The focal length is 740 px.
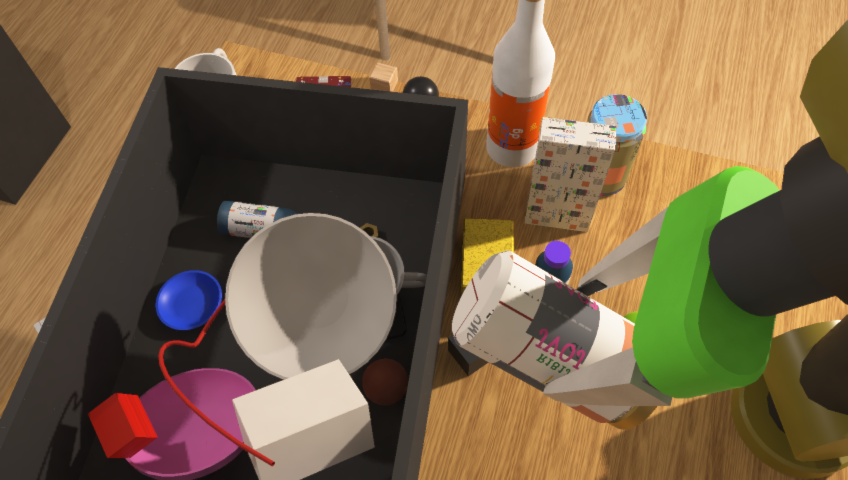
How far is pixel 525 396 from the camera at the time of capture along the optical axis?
0.889 metres

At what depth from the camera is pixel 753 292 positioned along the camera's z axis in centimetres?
36.3

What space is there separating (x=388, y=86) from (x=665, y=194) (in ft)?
1.423

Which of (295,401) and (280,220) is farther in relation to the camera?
(280,220)

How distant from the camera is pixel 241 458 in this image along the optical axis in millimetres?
857

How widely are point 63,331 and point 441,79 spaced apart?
1488 mm

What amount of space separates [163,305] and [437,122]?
423 millimetres

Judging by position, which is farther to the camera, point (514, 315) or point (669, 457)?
point (669, 457)

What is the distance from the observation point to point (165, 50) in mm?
2175

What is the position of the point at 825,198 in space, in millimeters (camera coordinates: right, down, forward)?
(166, -17, 304)

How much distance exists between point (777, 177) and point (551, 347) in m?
0.685

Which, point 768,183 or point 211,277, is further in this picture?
point 211,277

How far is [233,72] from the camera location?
1.034m

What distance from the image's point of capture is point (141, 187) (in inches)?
35.87

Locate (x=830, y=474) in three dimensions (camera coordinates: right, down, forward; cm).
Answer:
(45.5, 26.3, 82.5)

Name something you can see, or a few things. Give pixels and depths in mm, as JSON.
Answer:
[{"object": "ball", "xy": [385, 382], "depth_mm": 844}]

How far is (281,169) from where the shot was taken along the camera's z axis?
1.063 metres

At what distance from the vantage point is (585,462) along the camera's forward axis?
849 mm
